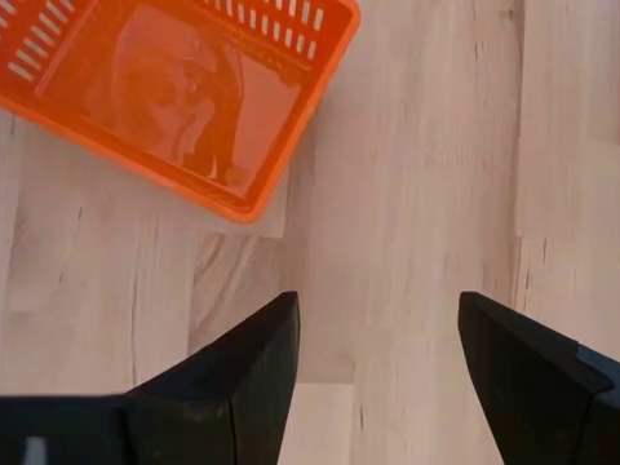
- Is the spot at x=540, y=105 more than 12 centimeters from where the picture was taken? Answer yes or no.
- Yes.
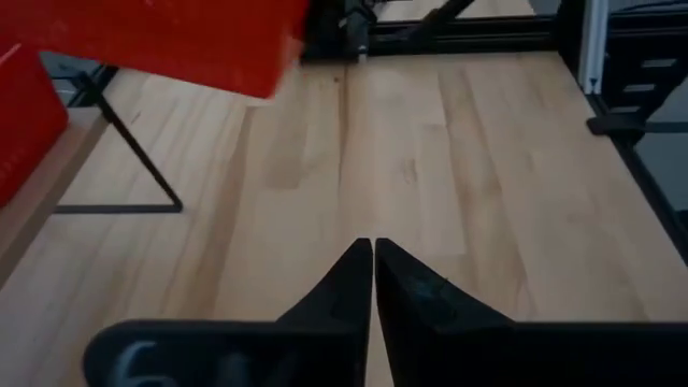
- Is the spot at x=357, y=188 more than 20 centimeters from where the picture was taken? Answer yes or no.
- Yes.
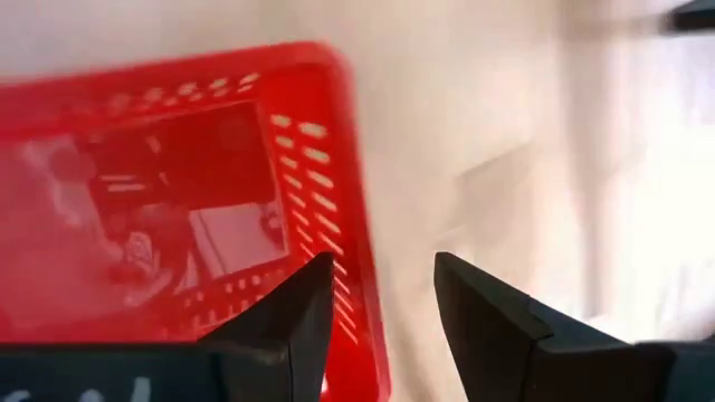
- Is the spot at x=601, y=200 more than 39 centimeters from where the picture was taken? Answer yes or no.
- No.
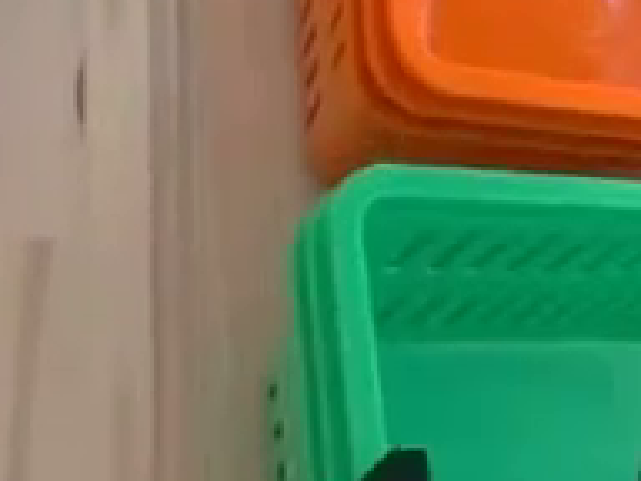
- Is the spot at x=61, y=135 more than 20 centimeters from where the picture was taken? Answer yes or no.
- Yes.
